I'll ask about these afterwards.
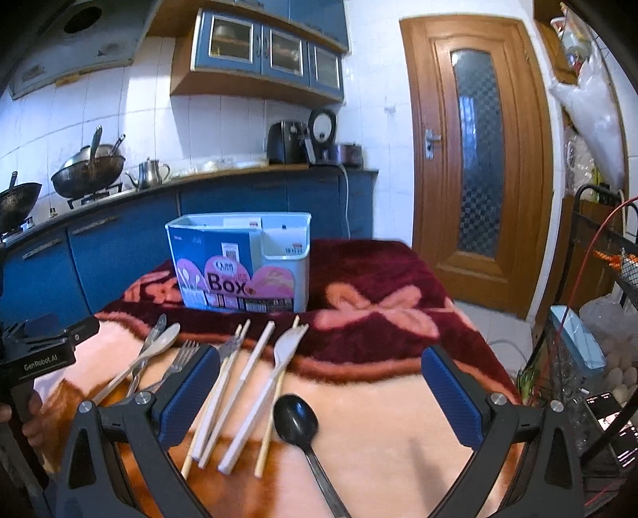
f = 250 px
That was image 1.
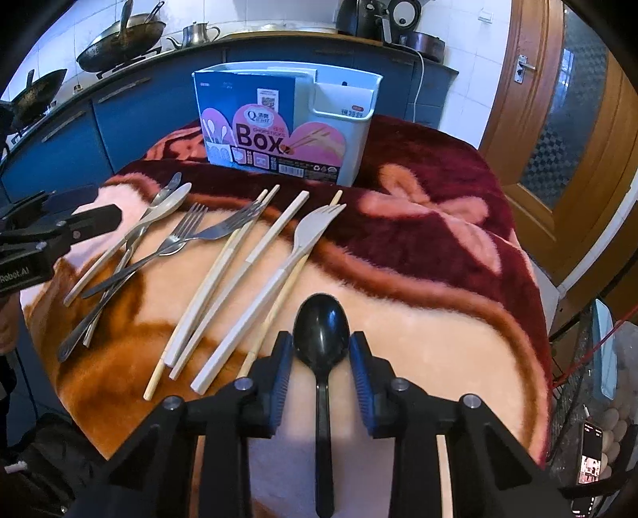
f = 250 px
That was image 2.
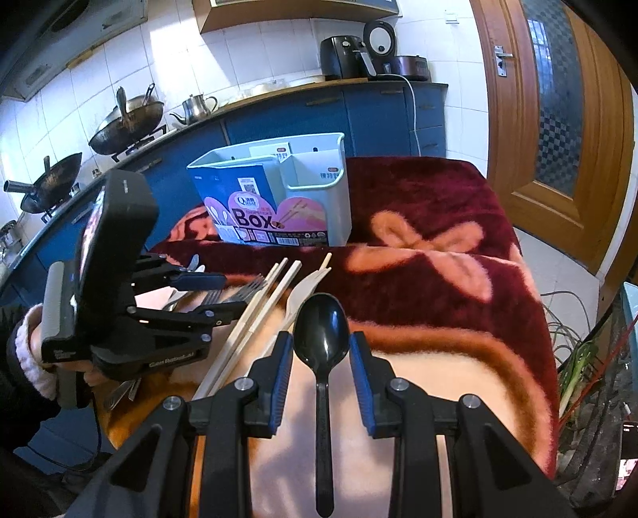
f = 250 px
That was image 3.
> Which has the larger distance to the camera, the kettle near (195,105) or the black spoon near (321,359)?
The kettle is the farther one.
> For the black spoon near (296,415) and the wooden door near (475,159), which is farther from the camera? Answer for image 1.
The wooden door, by depth.
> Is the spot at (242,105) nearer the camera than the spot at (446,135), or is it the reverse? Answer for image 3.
The nearer one is the spot at (242,105).
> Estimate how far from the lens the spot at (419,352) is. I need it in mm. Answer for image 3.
The spot at (419,352) sits about 151 millimeters away.
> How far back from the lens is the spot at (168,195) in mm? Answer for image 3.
That's 598 millimeters.
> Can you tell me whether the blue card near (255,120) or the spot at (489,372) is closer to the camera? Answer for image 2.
Pretty sure it's the spot at (489,372).
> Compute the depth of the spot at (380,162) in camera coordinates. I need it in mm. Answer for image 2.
Looks like 272 millimeters.
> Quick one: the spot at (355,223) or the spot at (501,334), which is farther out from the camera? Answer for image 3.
The spot at (355,223) sits farther back.
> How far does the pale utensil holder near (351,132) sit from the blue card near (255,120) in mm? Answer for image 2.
Straight line: 88 millimeters.
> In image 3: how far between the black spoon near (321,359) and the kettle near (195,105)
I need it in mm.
approx 1157 millimeters
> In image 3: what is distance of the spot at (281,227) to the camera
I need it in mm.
About 262 millimeters.
